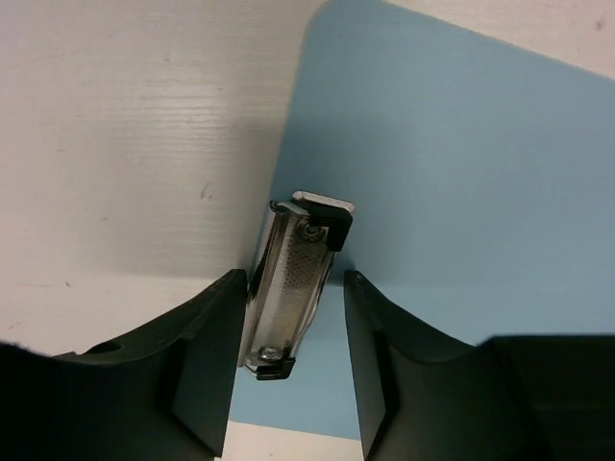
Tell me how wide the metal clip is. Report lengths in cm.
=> 2.7 cm.
